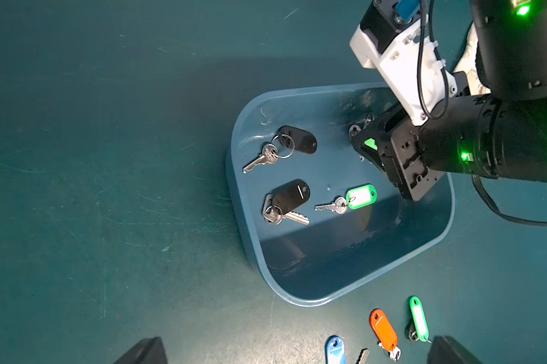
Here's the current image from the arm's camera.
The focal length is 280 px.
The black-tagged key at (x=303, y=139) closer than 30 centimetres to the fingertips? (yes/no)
Yes.
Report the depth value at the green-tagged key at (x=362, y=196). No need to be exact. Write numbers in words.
Thirty-three centimetres.
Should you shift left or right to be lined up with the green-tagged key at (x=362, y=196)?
Right.
